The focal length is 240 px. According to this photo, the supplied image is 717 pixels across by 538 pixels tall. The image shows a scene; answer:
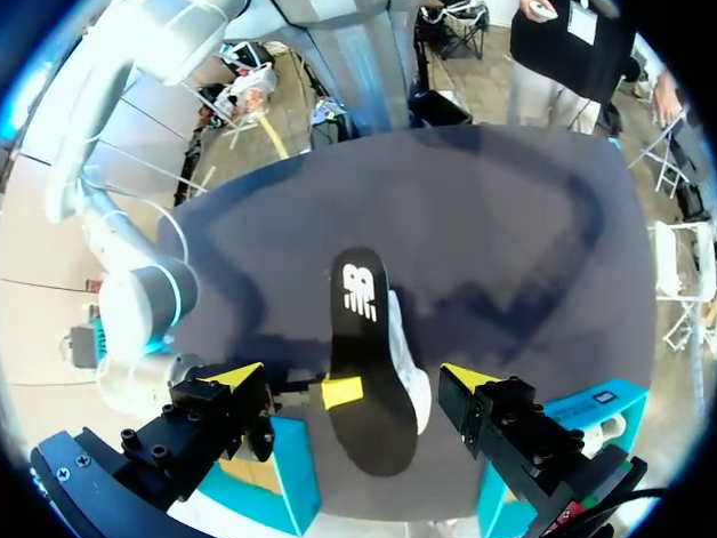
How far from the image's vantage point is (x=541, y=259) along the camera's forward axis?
385 millimetres

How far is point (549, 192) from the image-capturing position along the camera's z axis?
1.286ft

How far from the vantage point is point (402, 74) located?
609 mm

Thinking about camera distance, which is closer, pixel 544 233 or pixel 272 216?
pixel 544 233

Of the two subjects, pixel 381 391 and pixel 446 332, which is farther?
pixel 446 332

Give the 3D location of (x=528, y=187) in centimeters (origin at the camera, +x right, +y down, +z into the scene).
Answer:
(36.7, -17.9, 40.9)

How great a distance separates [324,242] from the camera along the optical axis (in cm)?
50.4

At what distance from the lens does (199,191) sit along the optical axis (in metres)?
1.768

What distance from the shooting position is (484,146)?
444 mm

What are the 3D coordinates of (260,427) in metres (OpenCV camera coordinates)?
(-0.100, 0.162, 0.194)

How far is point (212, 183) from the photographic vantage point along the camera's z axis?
172.6 centimetres

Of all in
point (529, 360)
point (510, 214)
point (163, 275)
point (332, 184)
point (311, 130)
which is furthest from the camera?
point (311, 130)

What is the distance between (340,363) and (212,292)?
513 mm

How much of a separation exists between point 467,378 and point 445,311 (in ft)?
1.199

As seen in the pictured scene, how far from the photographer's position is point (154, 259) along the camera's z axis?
0.877 feet

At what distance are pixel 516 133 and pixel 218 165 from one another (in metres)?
2.179

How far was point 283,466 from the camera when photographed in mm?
331

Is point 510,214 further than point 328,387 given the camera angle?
Yes

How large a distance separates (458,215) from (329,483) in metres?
0.687

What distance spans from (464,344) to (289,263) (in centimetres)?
39.8

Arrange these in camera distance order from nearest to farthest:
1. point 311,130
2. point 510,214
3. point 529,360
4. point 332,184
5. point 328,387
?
1. point 328,387
2. point 529,360
3. point 510,214
4. point 332,184
5. point 311,130

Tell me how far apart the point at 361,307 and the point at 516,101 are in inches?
48.35

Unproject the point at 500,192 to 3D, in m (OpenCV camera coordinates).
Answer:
(0.297, -0.162, 0.424)
